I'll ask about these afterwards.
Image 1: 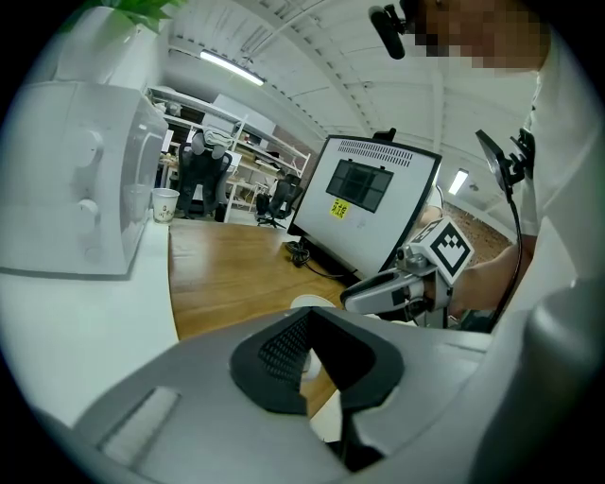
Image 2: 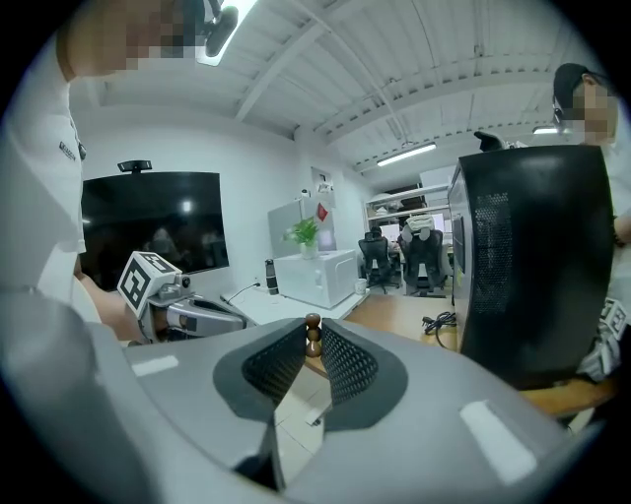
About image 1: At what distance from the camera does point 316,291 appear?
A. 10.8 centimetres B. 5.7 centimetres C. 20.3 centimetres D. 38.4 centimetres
D. 38.4 centimetres
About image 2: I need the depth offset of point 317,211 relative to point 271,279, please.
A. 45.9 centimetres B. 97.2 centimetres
A. 45.9 centimetres
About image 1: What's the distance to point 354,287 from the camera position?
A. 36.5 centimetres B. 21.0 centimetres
B. 21.0 centimetres
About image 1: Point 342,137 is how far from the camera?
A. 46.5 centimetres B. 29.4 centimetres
A. 46.5 centimetres
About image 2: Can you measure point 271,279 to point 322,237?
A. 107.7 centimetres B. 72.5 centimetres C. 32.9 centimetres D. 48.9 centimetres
B. 72.5 centimetres
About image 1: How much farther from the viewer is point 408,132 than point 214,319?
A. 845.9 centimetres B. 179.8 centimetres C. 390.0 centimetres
B. 179.8 centimetres
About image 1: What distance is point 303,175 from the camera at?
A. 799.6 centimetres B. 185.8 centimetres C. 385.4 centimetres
C. 385.4 centimetres
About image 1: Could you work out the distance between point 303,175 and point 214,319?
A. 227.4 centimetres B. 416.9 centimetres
B. 416.9 centimetres
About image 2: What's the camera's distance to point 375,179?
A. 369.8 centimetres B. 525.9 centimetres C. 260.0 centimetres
A. 369.8 centimetres
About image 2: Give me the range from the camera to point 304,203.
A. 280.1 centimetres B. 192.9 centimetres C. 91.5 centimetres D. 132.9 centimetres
D. 132.9 centimetres
